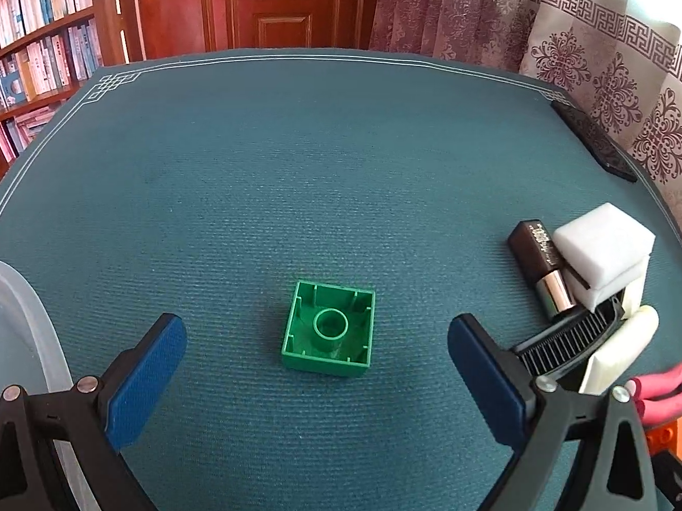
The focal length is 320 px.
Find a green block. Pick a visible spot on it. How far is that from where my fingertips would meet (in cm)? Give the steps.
Where the fingertips would meet: at (316, 307), depth ≈ 13.1 cm
Green block: at (329, 329), depth ≈ 11.9 cm
Forward = object depth - fingertip depth = 11.9 - 13.1 = -1.2 cm
Right of the fingertips ≈ 0.5 cm
Down from the fingertips ≈ 0.6 cm
Total distance = √(forward² + right² + down²) = √((-1.2)² + 0.5² + 0.6²) = 1.4 cm
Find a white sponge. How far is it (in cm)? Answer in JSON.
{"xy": [586, 248], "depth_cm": 12.2}
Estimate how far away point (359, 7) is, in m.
0.86
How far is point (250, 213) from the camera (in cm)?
17.6
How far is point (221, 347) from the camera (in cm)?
12.4
